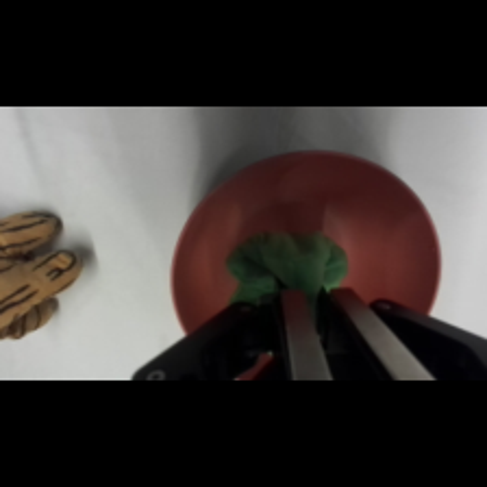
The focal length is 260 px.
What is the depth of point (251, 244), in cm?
15.3
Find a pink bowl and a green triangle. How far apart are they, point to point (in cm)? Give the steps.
Pink bowl: at (370, 207), depth ≈ 19.1 cm
Green triangle: at (285, 261), depth ≈ 13.9 cm
Offset across the image ≈ 7.9 cm
Depth offset = 19.1 - 13.9 = 5.2 cm
Total distance = sqrt(offset across the image^2 + depth offset^2) = sqrt(7.9^2 + 5.2^2) = 9.5 cm
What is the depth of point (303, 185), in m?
0.199
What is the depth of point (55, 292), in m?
0.195
